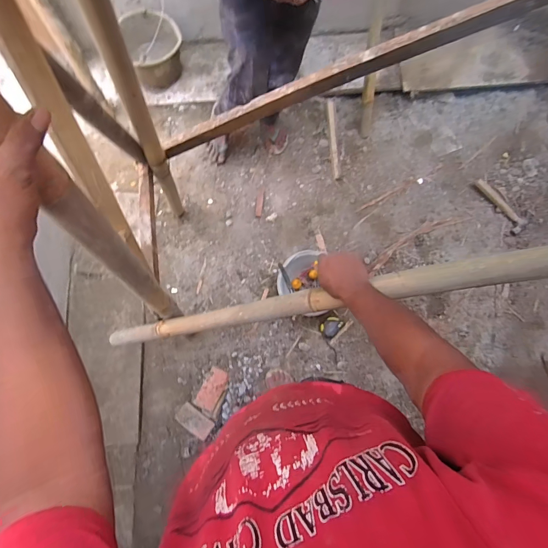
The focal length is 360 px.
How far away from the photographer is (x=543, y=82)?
1637 mm

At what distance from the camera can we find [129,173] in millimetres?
1634

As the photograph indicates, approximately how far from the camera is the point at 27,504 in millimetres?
303

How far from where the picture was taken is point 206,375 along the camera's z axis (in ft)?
4.801

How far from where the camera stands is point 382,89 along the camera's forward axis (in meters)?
1.663

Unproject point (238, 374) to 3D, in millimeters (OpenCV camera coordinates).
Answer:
(-146, 412, 1469)

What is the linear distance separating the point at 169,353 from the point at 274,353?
428 mm

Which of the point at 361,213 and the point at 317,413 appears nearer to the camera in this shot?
the point at 317,413

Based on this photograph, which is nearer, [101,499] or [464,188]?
[101,499]

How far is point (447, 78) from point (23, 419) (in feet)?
6.526

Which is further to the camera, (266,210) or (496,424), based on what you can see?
(266,210)

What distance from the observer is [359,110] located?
1.716 m

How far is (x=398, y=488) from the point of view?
0.275 meters

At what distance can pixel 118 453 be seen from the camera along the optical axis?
4.329 feet

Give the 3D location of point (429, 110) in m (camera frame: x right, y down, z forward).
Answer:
(0.751, -0.791, 1.732)

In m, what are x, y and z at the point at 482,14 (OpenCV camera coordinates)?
(0.419, -0.522, 0.719)

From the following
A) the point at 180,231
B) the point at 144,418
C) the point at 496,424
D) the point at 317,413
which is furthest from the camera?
the point at 180,231

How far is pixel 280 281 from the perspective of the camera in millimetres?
1419

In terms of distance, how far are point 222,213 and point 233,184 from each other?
15.6 centimetres

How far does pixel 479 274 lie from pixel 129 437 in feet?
4.310

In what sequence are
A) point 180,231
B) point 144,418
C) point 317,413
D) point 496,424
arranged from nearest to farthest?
point 496,424 → point 317,413 → point 144,418 → point 180,231

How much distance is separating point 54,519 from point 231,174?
1.530 meters

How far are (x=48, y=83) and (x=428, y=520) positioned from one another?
0.646m
